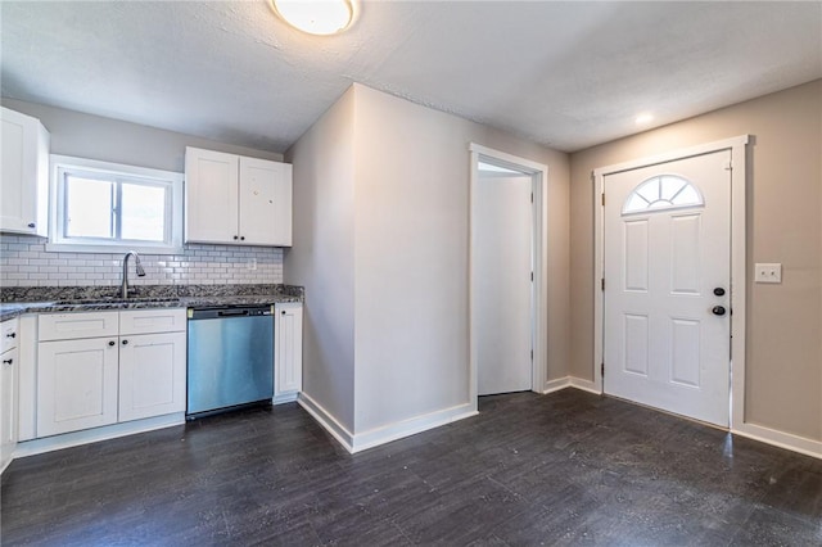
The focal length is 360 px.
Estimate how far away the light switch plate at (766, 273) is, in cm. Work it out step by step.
Edges: (754, 273), (781, 273)
Real size: about 18.9 cm
Size in the image = 781 - 754 = 27 px
Depth = focal length * real size / size in the image = 360 * 18.9 / 27 = 252.0 cm
